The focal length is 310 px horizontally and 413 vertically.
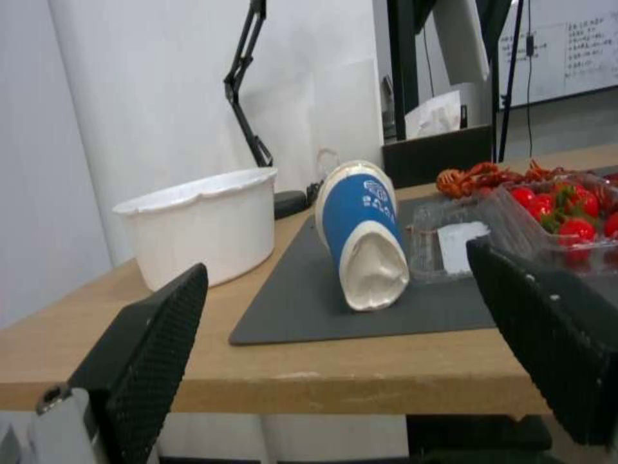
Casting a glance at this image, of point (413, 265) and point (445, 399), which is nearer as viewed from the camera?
point (445, 399)

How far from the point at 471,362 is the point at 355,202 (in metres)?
0.138

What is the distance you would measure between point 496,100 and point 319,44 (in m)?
2.072

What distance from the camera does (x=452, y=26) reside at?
132.2 cm

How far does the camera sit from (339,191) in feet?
1.056

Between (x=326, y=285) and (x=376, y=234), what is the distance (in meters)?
0.102

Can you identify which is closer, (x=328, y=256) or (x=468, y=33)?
(x=328, y=256)

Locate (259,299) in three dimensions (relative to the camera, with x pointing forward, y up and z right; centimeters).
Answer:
(34.5, -5.3, -5.6)

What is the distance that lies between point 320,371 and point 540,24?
2841 mm

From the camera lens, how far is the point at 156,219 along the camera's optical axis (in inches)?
14.30

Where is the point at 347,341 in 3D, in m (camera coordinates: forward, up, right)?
(0.248, -0.063, 0.030)

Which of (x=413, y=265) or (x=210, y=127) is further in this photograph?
(x=210, y=127)

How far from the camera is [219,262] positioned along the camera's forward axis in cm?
39.6

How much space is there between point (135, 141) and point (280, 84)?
1.609 ft

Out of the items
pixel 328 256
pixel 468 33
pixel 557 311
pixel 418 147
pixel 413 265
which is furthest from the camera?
pixel 468 33

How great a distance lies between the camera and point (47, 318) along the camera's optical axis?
425 millimetres

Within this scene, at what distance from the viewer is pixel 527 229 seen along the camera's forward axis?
11.12 inches

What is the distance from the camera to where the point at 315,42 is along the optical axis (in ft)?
2.642

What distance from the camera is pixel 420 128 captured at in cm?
73.8

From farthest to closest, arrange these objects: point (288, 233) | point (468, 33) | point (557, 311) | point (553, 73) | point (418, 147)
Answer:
point (553, 73)
point (468, 33)
point (418, 147)
point (288, 233)
point (557, 311)

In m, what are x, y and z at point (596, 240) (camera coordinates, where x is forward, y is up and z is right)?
(0.258, -0.003, 0.237)

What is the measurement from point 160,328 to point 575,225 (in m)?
0.327

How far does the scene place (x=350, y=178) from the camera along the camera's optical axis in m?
0.329
